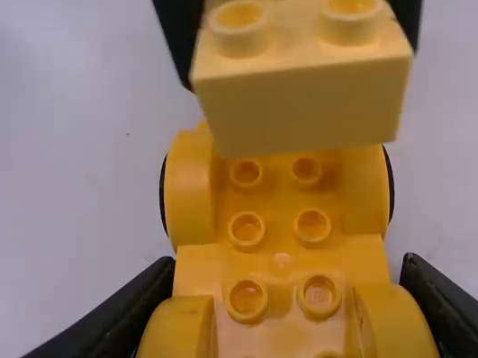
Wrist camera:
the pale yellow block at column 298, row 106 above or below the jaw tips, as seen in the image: Above.
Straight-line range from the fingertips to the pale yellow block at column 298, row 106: 5.7 cm.
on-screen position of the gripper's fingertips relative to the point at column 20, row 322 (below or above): Above.
